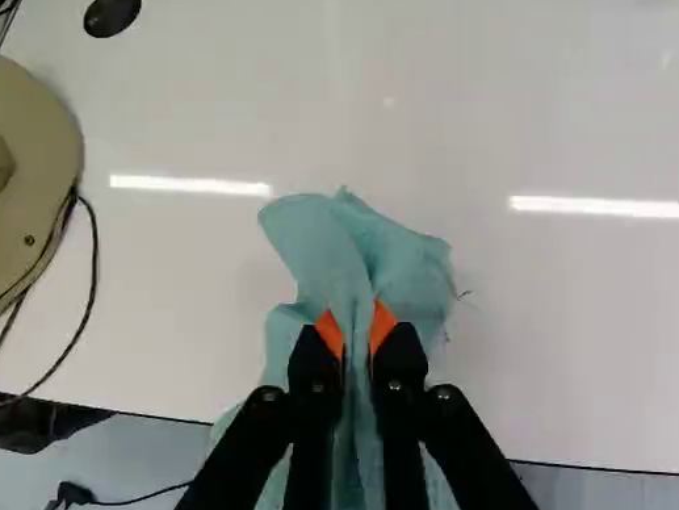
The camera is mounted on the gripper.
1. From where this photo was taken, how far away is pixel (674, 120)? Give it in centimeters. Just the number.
29.2
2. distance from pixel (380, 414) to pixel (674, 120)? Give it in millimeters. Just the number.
414
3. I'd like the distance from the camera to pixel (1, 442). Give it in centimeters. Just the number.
70.2
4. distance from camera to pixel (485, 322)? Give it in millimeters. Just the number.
274
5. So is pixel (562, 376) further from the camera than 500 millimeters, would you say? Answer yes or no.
no
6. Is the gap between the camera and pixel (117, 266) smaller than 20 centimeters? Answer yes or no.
no
